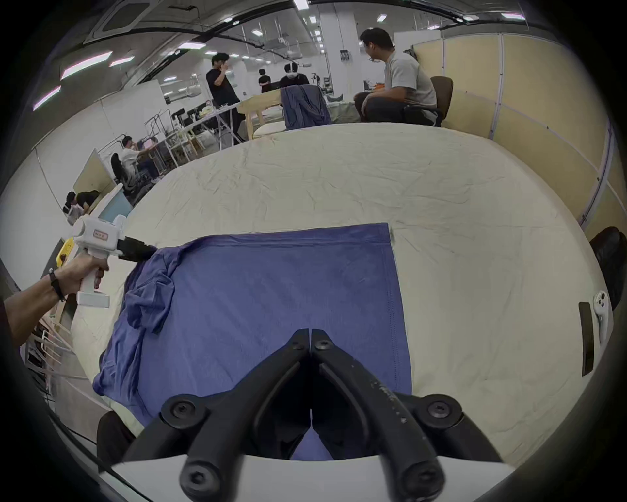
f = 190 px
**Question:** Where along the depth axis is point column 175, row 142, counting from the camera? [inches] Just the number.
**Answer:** 105

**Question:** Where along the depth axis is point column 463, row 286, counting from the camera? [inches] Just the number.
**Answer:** 8

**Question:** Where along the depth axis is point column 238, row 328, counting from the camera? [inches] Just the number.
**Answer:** 9

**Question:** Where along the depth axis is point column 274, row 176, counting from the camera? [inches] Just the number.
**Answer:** 18

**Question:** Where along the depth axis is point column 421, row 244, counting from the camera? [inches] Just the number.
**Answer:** 10

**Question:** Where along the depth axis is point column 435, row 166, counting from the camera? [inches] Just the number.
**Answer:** 15

